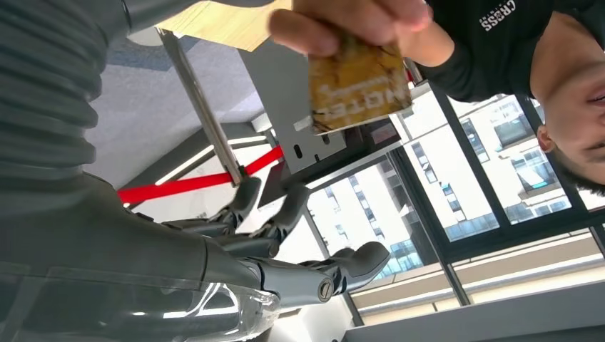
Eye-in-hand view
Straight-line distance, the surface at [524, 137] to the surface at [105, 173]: 4.2 m.
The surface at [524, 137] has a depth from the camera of 2.9 m.
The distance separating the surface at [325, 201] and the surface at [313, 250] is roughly 0.6 m.
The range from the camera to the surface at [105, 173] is 3.1 m.
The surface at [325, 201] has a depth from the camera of 4.1 m.
